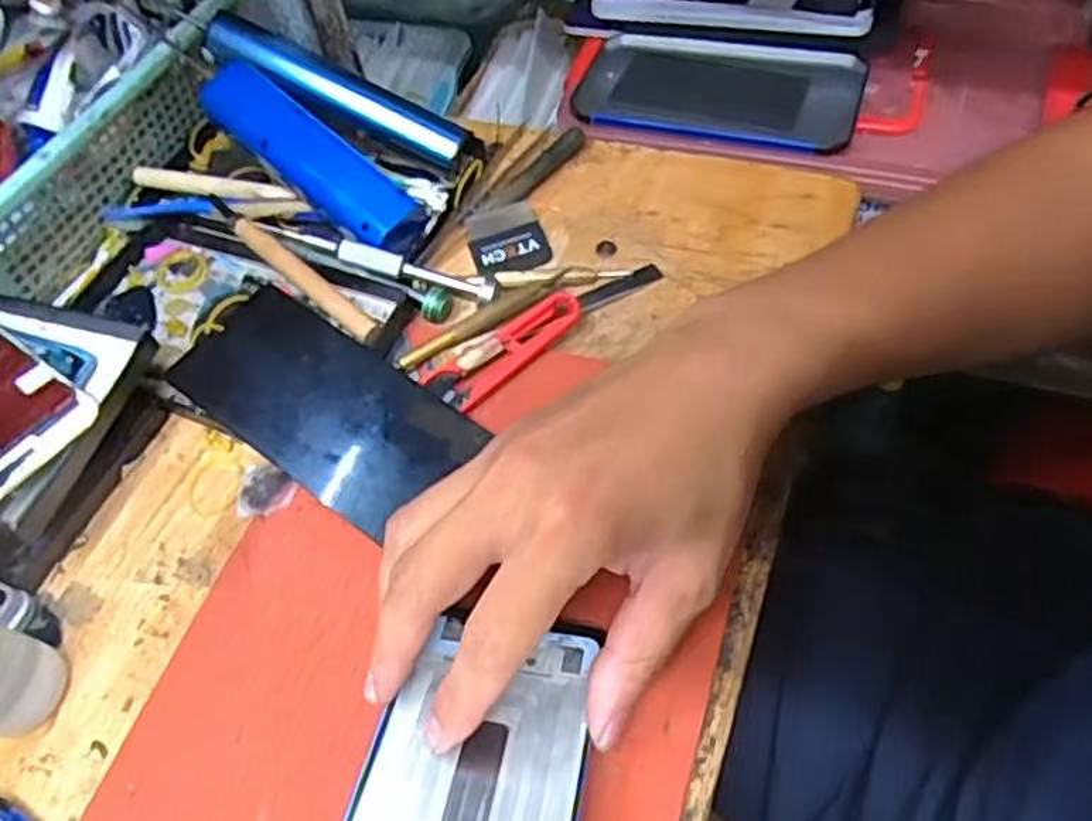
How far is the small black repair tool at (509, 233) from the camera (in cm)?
43.5
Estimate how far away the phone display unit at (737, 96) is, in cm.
53.1
